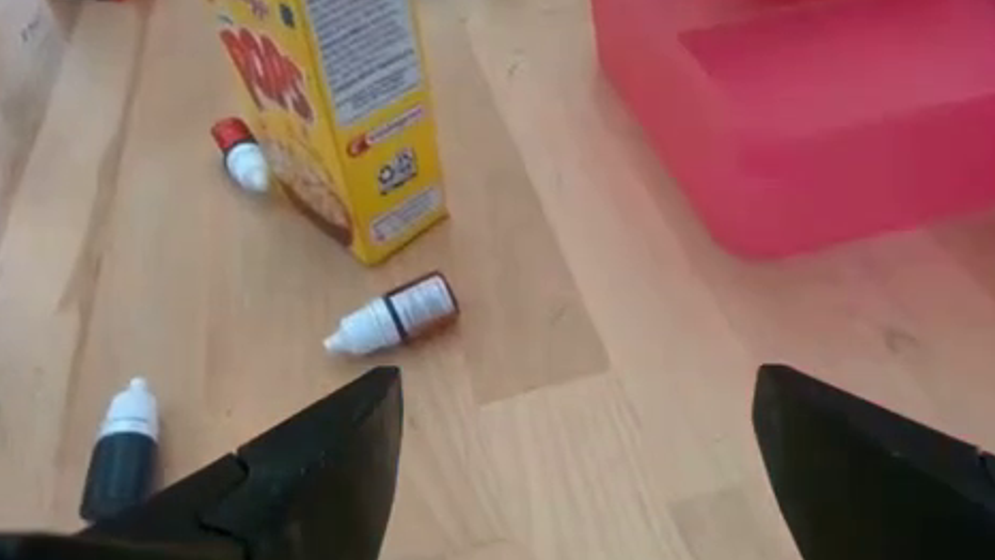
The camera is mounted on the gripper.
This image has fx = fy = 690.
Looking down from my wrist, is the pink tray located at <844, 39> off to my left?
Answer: nope
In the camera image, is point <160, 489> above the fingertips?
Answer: Nope.
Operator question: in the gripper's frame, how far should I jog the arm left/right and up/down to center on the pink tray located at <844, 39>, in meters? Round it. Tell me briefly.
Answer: You'd move 0.17 m right and 0.05 m up.
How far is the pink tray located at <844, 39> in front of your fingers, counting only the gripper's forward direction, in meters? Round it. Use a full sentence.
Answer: Depth-wise, along the approach, the pink tray located at <844, 39> lies in front of the fingers by 0.29 m.
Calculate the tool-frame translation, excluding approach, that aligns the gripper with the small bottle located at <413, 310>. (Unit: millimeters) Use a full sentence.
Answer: It's 45 mm left and 40 mm down in the gripper's frame.
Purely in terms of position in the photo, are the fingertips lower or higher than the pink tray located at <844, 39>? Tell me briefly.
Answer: The fingertips are lower in the photo.
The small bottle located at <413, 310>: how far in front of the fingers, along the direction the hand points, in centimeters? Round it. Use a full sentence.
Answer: The approach-axis offset between the TCP and the small bottle located at <413, 310> is 13 cm.
